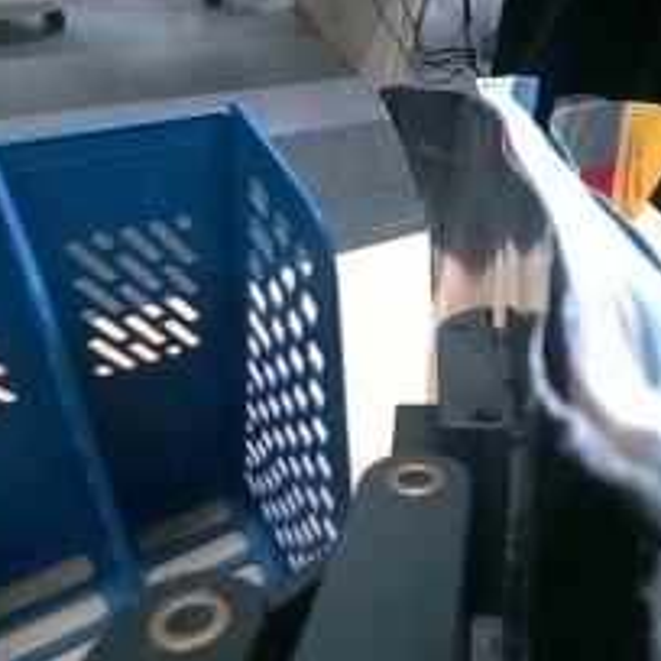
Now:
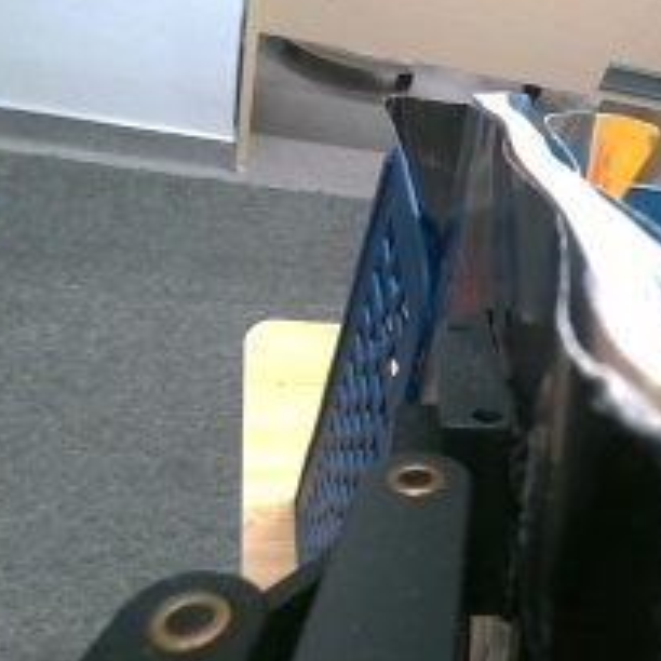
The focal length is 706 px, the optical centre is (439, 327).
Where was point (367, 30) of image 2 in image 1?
out of view
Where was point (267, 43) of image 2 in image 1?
out of view
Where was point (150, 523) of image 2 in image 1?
out of view
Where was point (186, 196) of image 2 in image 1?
out of view
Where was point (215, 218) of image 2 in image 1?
out of view
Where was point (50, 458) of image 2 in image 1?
out of view
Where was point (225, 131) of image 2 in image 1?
out of view
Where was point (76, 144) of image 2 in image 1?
out of view
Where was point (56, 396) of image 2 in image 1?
out of view
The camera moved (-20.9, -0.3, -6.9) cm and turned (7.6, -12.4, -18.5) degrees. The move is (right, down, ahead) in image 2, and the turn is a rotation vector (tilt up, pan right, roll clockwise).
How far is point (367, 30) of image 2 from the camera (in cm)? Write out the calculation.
In image 1: out of view, so can't triangulate
Estimated depth ≈ 148.8 cm
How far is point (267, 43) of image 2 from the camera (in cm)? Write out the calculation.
In image 1: out of view, so can't triangulate
Estimated depth ≈ 202.9 cm
